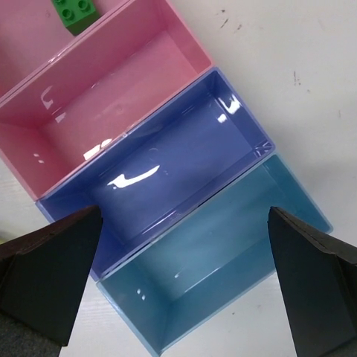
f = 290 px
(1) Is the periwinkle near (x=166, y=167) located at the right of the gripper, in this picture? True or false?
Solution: false
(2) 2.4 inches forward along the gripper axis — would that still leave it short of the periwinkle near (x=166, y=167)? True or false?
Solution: true
